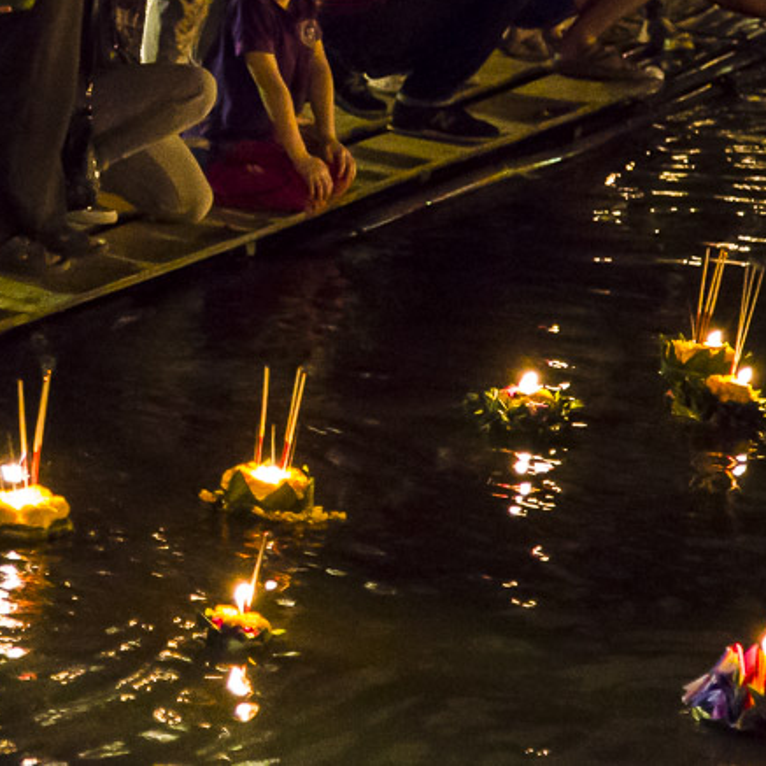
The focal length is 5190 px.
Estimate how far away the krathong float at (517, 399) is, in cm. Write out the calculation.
Edges: (477, 423), (568, 385)
Real size: about 23.8 cm
Size in the image = sqrt((568 - 477)^2 + (423 - 385)^2) = 99 px
Depth = focal length * real size / size in the image = 5190 * 23.8 / 99 = 1247.7 cm
